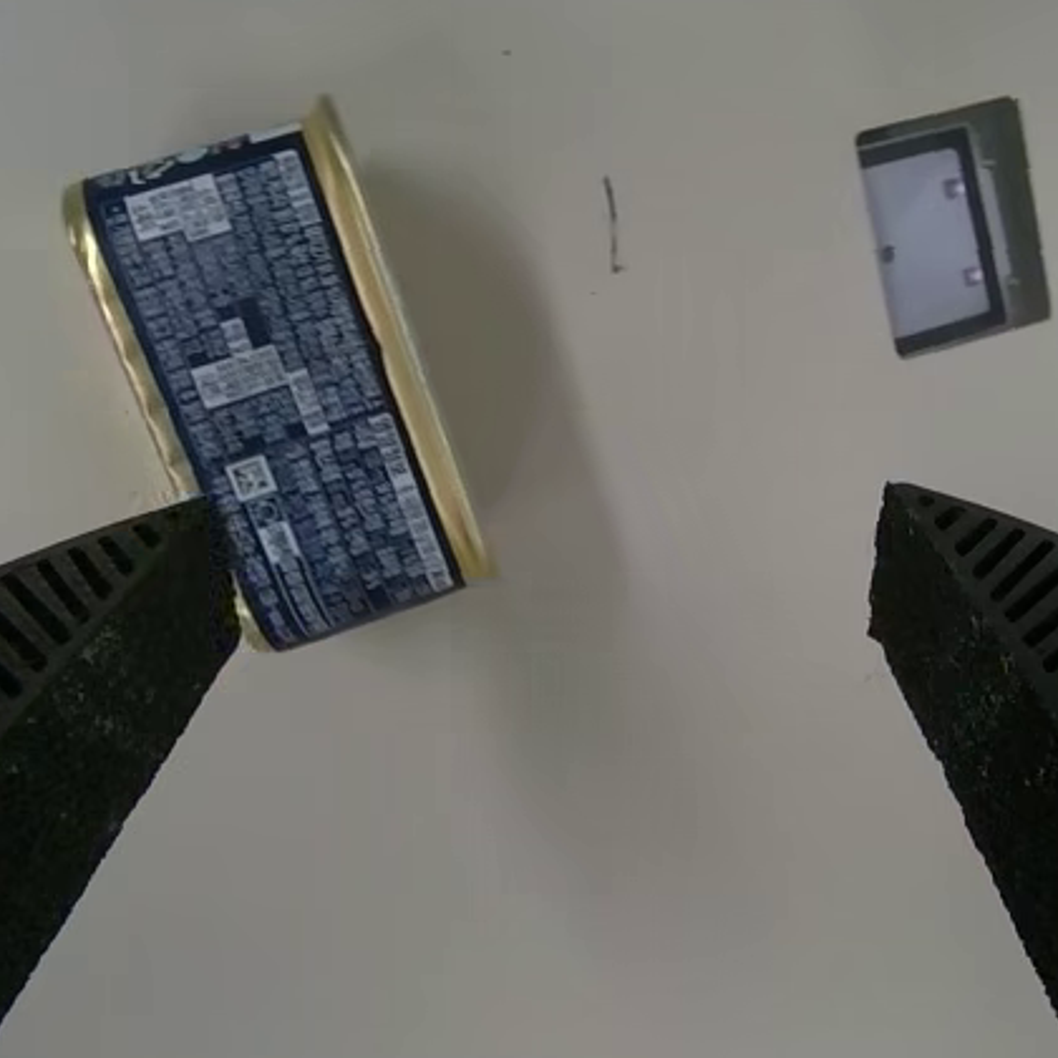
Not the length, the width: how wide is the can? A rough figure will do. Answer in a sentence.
A gripper closing on the can needs an opening of about 49 mm.
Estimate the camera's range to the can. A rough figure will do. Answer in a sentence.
Measured from the camera, the can is 177 mm away.
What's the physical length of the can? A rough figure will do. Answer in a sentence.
The real-world length of the can comes to approximately 91 mm.
